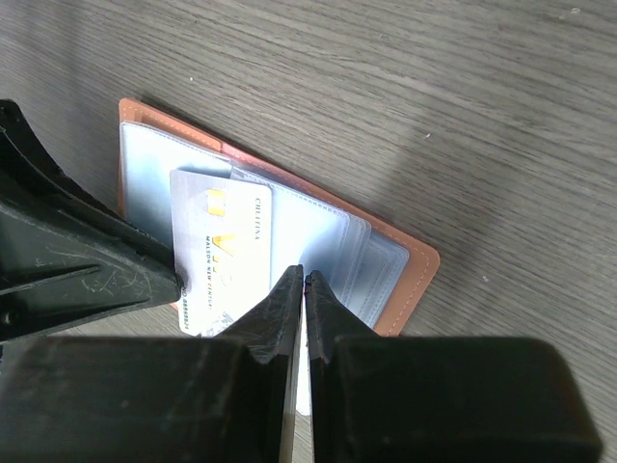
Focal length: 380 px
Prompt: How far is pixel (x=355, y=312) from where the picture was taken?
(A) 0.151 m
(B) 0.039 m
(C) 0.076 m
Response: A

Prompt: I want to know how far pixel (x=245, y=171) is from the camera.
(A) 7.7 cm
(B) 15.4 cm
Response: B

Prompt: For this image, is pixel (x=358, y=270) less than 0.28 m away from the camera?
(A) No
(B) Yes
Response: B

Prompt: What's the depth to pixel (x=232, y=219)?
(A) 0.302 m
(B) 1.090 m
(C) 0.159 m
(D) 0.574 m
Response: C

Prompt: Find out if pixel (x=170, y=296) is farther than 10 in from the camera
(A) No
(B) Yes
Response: A

